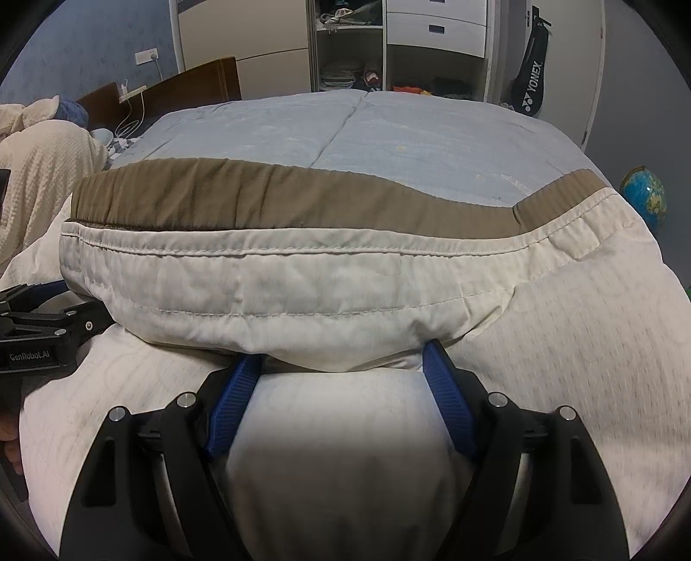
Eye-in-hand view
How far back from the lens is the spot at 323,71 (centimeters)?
123.6 centimeters, roughly.

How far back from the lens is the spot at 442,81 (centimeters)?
126.4 centimeters, roughly.

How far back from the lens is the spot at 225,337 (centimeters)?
9.4 centimeters, roughly.

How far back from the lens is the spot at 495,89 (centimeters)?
115.9 centimeters, roughly.

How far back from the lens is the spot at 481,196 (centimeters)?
25.7 centimeters, roughly.

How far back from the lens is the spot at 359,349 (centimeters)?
10.4 centimeters, roughly.

